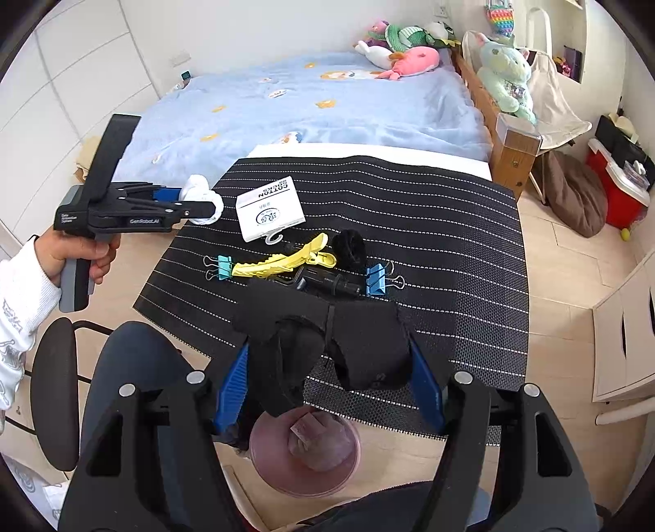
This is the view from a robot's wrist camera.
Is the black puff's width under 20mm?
no
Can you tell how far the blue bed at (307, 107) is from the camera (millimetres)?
673mm
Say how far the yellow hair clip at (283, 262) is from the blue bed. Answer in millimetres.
662mm
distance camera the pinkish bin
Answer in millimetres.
492mm
